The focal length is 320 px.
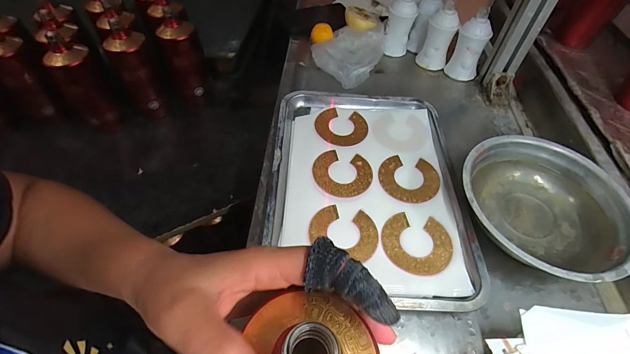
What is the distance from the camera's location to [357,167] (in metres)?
0.460

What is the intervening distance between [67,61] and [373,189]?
618mm

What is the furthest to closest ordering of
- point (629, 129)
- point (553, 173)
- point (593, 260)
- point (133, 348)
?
1. point (629, 129)
2. point (553, 173)
3. point (593, 260)
4. point (133, 348)

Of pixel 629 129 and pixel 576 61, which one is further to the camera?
pixel 576 61

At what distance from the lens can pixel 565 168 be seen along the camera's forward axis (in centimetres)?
43.2

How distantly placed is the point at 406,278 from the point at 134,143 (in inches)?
25.63

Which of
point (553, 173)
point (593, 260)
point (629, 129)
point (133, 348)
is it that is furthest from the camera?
point (629, 129)

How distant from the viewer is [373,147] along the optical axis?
0.480m

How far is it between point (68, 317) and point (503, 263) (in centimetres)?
43.7

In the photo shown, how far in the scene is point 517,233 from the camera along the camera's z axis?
1.322ft

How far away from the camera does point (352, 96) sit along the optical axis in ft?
1.781

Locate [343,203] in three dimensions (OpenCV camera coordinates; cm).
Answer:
(3.8, 3.5, 42.1)

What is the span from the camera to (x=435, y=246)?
38.8 cm

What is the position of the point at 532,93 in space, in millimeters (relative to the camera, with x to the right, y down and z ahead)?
(416, -159, 605)

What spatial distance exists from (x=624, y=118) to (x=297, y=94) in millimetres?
543

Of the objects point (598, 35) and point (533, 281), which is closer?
point (533, 281)

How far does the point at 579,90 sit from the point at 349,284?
0.626m

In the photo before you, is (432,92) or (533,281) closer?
(533,281)

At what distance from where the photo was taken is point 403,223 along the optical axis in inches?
16.04

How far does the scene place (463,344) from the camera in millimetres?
330

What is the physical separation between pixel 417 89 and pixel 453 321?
419 mm

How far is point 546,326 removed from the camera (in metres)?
0.285

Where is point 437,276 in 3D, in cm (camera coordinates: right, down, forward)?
(14.0, 11.4, 36.1)
